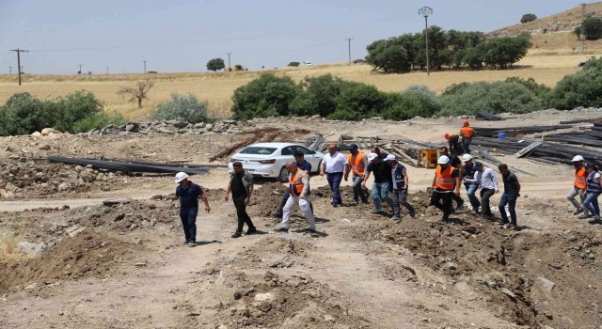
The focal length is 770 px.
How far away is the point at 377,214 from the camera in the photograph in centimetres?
1744

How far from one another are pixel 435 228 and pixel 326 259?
3494 mm

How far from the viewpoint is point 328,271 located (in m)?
12.5

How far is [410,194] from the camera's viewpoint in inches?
808

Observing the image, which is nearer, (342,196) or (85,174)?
(342,196)

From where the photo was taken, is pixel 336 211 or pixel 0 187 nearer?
pixel 336 211

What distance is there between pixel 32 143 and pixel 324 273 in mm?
22089

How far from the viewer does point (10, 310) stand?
35.9 ft

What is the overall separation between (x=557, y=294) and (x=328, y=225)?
16.0 feet

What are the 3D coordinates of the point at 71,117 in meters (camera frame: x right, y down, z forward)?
(-11.81, -2.39, 39.47)

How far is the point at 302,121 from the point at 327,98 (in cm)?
604

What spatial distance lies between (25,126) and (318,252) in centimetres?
2810

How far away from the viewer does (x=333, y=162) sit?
1812 cm

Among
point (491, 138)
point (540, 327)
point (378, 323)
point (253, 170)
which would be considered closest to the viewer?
point (378, 323)

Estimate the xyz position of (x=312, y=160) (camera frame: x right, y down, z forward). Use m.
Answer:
(0.38, -0.14, 24.86)

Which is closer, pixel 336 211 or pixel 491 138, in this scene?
pixel 336 211

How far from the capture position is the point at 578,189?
17.1m

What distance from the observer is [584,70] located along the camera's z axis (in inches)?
1751

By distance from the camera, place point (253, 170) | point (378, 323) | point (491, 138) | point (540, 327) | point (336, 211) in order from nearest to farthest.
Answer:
point (378, 323) < point (540, 327) < point (336, 211) < point (253, 170) < point (491, 138)

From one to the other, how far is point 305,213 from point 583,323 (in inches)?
214

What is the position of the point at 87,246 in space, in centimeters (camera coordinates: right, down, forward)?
(-404, 156, 1459)

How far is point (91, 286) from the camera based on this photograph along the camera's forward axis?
12.1 m

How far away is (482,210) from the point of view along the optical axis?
681 inches
